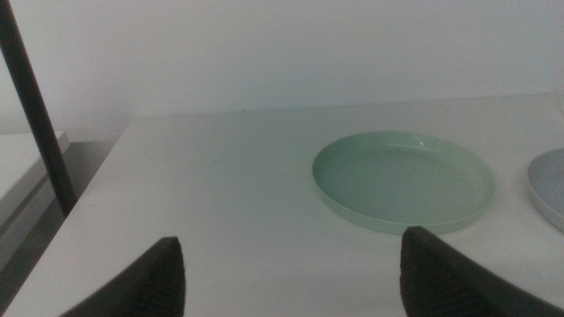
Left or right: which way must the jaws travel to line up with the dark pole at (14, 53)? Left
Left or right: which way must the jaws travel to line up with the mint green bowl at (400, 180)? Right
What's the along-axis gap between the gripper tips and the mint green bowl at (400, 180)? 30 cm
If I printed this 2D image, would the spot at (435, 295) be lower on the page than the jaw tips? Yes
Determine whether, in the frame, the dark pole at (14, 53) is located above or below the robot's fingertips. Above
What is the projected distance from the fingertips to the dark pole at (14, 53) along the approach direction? 26 cm
